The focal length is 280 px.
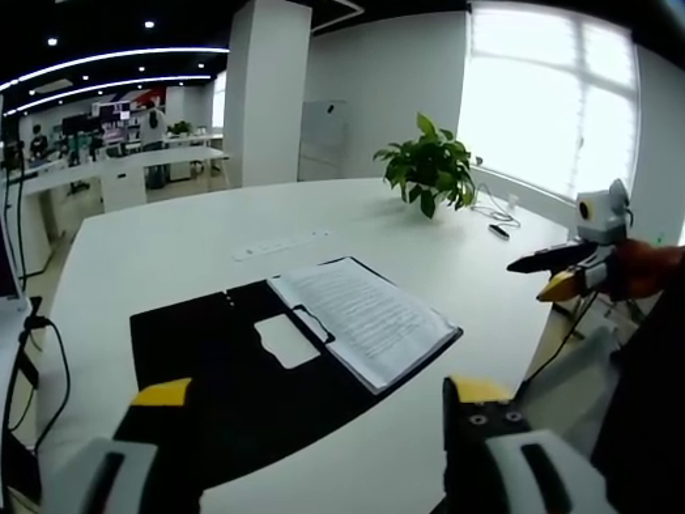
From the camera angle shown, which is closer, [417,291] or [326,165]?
[417,291]

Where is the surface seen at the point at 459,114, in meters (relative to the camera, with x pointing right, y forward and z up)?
(1.147, 2.225, 1.352)

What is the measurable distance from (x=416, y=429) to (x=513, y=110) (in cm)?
262.9

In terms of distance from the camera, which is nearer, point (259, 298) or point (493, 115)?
point (259, 298)

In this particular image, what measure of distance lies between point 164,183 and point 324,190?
153.92 inches

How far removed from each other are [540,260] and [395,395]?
0.273m

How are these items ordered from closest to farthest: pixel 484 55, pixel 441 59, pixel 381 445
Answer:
pixel 381 445 → pixel 484 55 → pixel 441 59

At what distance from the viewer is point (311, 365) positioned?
0.356 meters

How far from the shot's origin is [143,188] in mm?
1780

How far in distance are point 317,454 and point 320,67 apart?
163.93 inches

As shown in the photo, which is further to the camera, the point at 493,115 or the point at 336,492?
the point at 493,115

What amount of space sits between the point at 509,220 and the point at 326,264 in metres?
1.151

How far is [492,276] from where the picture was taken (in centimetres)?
65.9

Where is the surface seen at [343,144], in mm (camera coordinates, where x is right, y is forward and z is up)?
(25, 3308, 1427)

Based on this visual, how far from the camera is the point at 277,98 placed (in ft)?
8.489

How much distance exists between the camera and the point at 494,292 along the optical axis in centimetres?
59.1

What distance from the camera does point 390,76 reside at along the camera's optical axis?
2.585 meters

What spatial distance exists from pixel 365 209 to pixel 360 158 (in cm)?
238.9

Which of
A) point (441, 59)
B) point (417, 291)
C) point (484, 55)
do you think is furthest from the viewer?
point (441, 59)

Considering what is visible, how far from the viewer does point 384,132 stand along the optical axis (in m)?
2.848

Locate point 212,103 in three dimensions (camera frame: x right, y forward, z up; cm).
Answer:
(-340.8, 598.1, 413.7)

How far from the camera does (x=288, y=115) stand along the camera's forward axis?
2.774m

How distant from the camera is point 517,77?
67.31 inches
